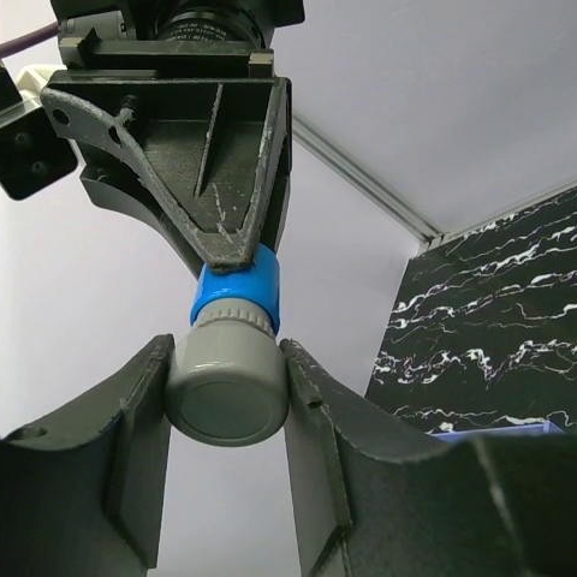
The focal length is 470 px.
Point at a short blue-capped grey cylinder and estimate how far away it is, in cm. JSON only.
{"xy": [226, 385], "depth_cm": 11.3}
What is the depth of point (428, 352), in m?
0.70
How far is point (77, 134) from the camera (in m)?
0.20
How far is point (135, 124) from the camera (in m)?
0.18
